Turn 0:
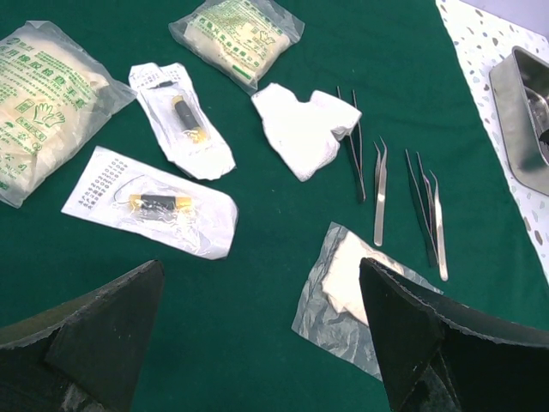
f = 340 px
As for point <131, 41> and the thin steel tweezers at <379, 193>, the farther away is the thin steel tweezers at <379, 193>.
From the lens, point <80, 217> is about 8.7 inches away.
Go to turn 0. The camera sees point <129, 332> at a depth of 4.4 inches.
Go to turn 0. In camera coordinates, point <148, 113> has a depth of 10.5 inches.
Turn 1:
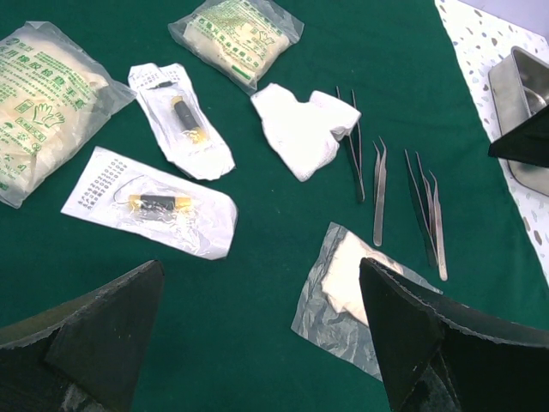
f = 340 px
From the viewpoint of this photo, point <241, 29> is 12.4 inches away.
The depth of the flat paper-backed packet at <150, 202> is 9.5 inches.
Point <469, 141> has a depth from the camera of 17.4 inches.
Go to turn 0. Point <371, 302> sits 5.1 inches from the camera.
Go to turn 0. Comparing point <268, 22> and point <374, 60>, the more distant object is point <374, 60>.
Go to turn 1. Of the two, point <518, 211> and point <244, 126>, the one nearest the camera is point <244, 126>.
